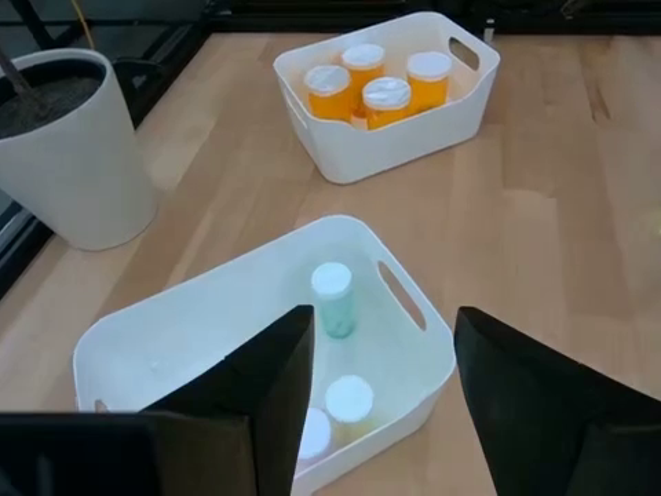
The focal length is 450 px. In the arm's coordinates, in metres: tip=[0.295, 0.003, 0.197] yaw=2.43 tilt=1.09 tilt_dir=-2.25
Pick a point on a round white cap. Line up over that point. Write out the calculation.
Round white cap: pixel (349, 391)
Where the gripper would land: below the picture
Error right in the picture ≈ -0.018 m
Error up in the picture ≈ 0.050 m
Picture right, in the arm's axes = (cos(yaw), sin(yaw)) = (cos(2.43), sin(2.43)) = (-0.757, 0.653)
Picture up, in the arm's axes = (-sin(yaw), cos(yaw)) = (-0.653, -0.757)
Move = error right × picture right + error up × picture up = -0.018 × (-0.757, 0.653) + 0.050 × (-0.653, -0.757) = (-0.019, -0.050) m
Goal = tip + move = (0.295, 0.003) + (-0.019, -0.050) = (0.276, -0.047) m
Length of the move = √((-0.019)² + (-0.050)²) = 0.053 m
Lined up already (within 0.02 m)? 0.053 ≥ 0.02, so no
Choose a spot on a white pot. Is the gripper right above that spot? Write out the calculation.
White pot: pixel (64, 167)
Where the gripper would land: below the picture
Error right in the picture ≈ -0.233 m
Error up in the picture ≈ 0.216 m
Picture right, in the arm's axes = (cos(yaw), sin(yaw)) = (cos(2.43), sin(2.43)) = (-0.757, 0.653)
Picture up, in the arm's axes = (-sin(yaw), cos(yaw)) = (-0.653, -0.757)
Move = error right × picture right + error up × picture up = -0.233 × (-0.757, 0.653) + 0.216 × (-0.653, -0.757) = (0.035, -0.316) m
Goal = tip + move = (0.295, 0.003) + (0.035, -0.316) = (0.330, -0.313) m
Length of the move = √(0.035² + (-0.316)²) = 0.318 m
Lined up (within 0.02 m)? 0.318 ≥ 0.02, so no
